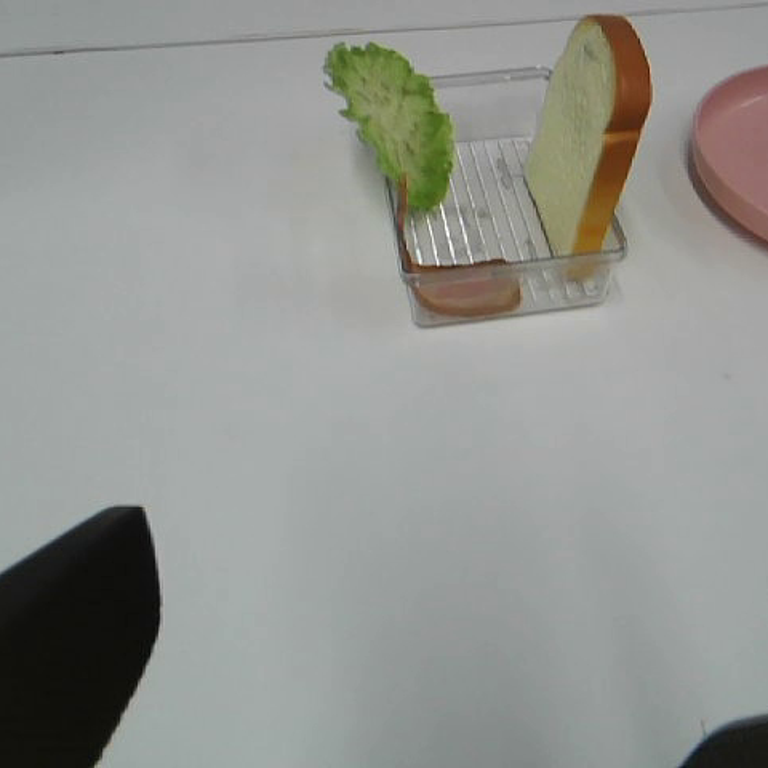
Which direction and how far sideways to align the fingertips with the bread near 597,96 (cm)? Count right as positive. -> 7.7
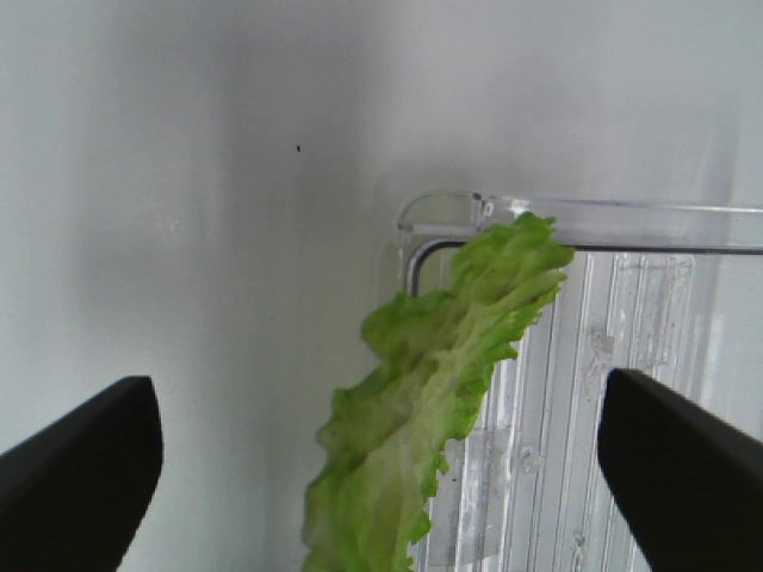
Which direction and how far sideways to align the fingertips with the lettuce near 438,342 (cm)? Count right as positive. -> 1.1
